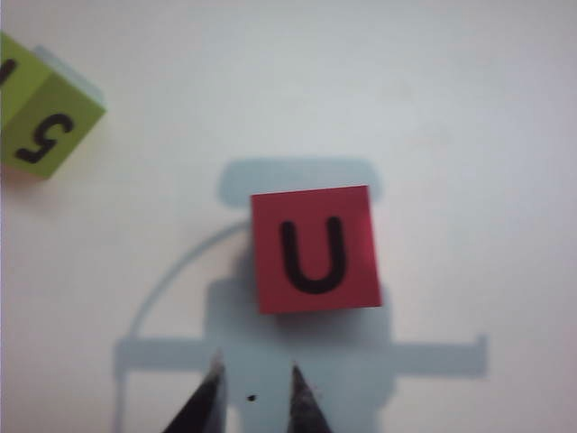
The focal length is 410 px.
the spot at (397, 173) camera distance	22.4cm
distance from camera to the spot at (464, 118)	22.7cm
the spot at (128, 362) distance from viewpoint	21.7cm
